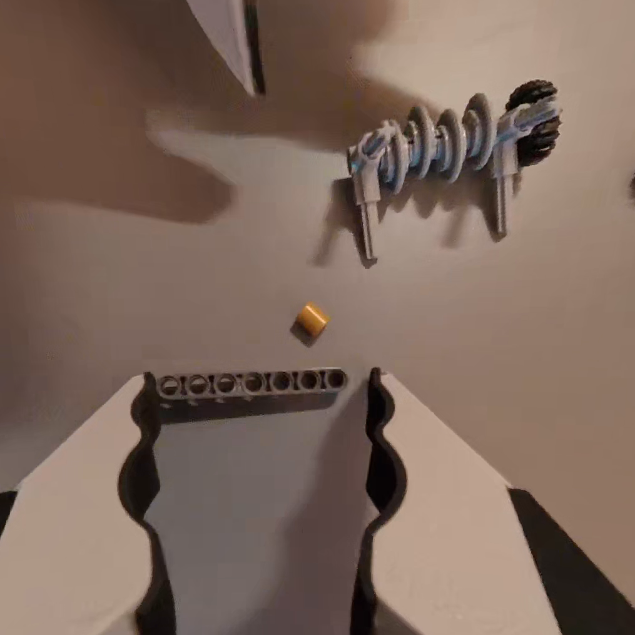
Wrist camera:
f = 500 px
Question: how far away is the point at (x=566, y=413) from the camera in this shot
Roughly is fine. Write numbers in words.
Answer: Sixteen centimetres

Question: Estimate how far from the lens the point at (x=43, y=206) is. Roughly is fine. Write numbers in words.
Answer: Sixteen centimetres

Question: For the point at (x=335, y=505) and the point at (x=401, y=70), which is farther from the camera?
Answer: The point at (x=401, y=70)

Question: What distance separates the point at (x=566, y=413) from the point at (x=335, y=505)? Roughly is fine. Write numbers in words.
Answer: Eight centimetres

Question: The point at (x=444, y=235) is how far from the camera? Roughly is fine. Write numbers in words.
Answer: Seventeen centimetres

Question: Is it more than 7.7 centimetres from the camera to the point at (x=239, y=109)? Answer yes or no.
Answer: Yes

